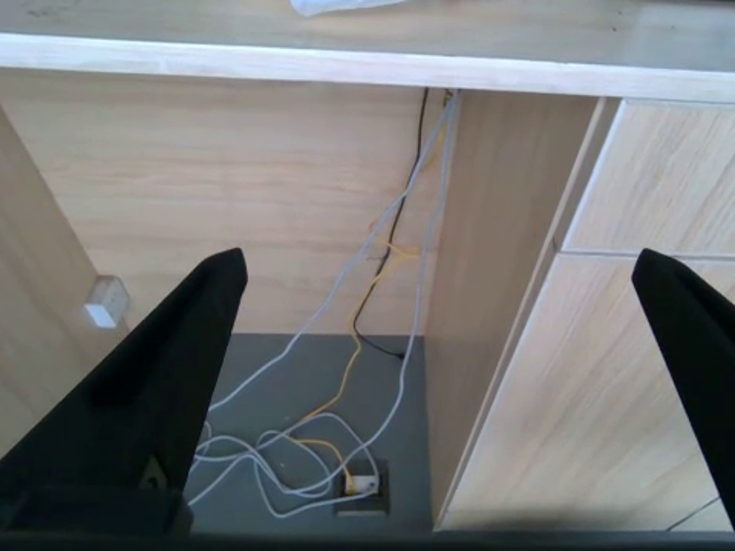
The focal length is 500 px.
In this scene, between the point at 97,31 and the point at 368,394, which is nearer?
the point at 97,31

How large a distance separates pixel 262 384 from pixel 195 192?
0.47 meters

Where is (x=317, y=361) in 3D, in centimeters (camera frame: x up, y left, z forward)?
(-21.3, 11.7, 123.5)

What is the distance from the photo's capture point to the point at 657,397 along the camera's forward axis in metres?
0.56

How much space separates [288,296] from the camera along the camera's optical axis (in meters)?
1.21

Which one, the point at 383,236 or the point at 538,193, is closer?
the point at 538,193

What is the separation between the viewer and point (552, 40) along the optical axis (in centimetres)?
30.4

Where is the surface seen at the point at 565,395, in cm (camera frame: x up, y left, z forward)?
(-13.8, -22.5, 55.7)

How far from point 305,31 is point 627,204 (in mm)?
257

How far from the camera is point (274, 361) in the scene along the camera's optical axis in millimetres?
1231

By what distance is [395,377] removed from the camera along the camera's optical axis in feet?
3.95

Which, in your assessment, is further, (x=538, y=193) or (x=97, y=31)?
(x=538, y=193)

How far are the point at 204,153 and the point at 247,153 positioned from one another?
7.7cm

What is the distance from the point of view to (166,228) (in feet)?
3.52

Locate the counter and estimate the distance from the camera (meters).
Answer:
(377, 49), 0.300 meters

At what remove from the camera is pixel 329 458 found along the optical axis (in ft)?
3.60

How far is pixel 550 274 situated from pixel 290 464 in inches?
33.41

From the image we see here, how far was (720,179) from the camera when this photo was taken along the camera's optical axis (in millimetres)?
349
